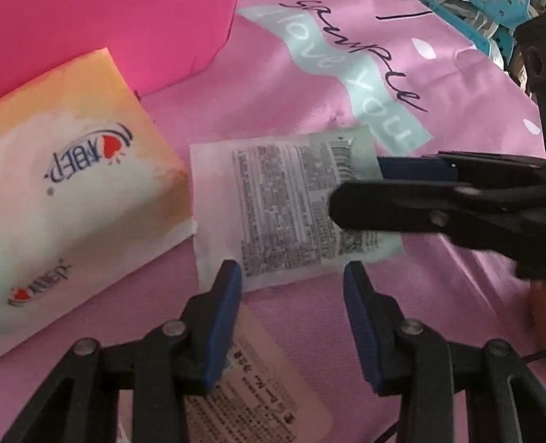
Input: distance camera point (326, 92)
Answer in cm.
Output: 17.4
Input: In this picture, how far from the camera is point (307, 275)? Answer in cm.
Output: 13.6
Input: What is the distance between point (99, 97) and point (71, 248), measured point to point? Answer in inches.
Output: 2.1
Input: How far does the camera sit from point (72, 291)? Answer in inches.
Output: 3.6
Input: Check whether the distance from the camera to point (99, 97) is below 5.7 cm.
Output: no
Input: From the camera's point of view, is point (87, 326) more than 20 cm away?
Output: no
